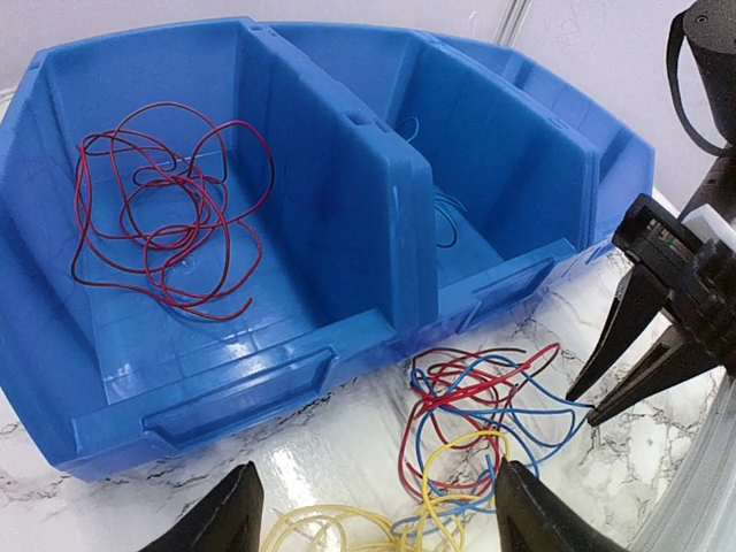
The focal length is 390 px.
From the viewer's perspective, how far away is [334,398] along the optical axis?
19.3 centimetres

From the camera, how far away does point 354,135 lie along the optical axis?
13.9 centimetres

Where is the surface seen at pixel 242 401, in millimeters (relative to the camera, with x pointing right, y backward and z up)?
(-49, -133, -43)

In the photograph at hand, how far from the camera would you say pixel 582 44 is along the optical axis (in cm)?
60.2

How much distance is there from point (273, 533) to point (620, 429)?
8.88 inches

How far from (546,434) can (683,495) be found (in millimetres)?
139

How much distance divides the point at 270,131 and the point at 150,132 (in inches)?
4.21

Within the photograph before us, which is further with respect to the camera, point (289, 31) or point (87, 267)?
point (289, 31)

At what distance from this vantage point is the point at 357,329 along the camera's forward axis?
151 millimetres

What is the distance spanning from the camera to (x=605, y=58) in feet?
1.883

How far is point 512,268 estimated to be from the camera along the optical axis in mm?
204

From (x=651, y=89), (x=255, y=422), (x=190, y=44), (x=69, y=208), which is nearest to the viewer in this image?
(x=255, y=422)

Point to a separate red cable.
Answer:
(160,219)

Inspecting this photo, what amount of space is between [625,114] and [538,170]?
56.0cm

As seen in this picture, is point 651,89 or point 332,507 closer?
point 332,507

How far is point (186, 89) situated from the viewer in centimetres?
22.9

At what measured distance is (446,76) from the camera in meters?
0.278

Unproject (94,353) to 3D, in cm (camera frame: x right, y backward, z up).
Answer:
(-14.2, -15.9, -3.5)
